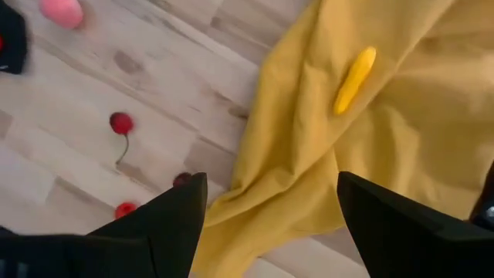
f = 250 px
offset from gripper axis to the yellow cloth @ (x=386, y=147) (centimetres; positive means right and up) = (12.7, -4.0)
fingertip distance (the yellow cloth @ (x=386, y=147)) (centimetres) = 19.4
